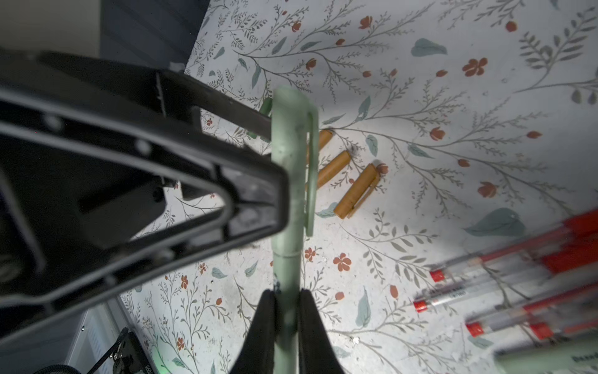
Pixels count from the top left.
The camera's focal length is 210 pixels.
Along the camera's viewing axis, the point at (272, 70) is 0.311 meters out.
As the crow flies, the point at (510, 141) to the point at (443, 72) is 0.079 meters.
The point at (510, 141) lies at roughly 0.159 meters from the camera.
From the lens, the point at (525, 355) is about 0.135 meters away.
